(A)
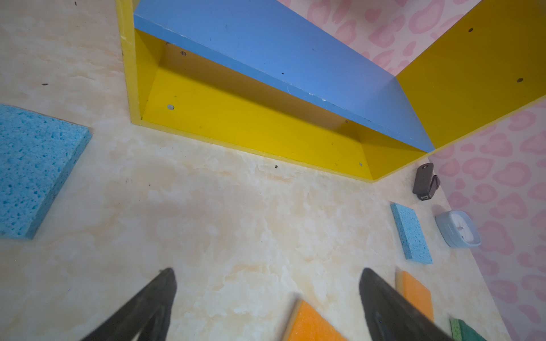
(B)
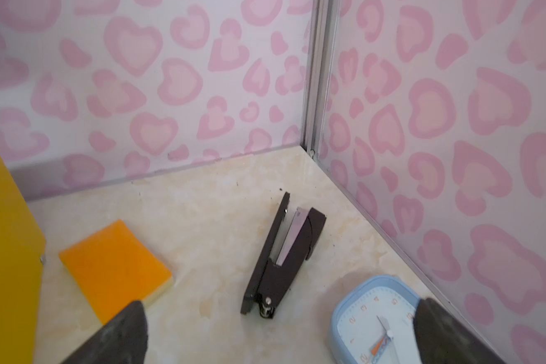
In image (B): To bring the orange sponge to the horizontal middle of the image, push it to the right.
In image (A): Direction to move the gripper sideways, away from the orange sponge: left.
